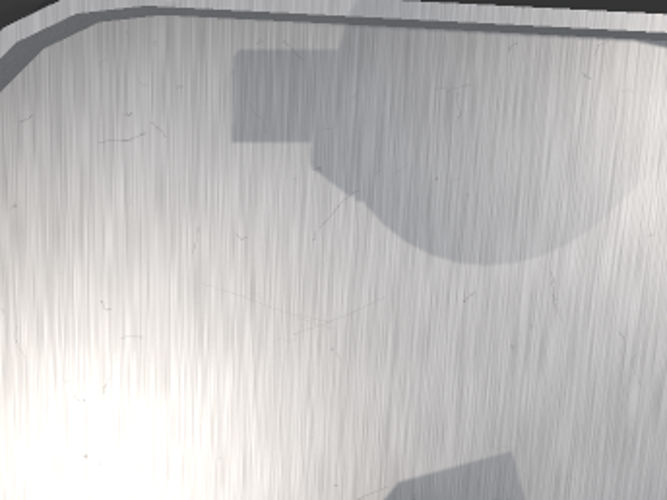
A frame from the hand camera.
**Quick check: how far is the tray at (431, 332) from the spot at (499, 363)?**
Close to 2.0 centimeters.

**Camera distance of the tray at (431, 332)?**
About 24.7 centimeters.

**What's the distance to the spot at (148, 247) from the camera position?**
I'd estimate 24.2 centimeters.

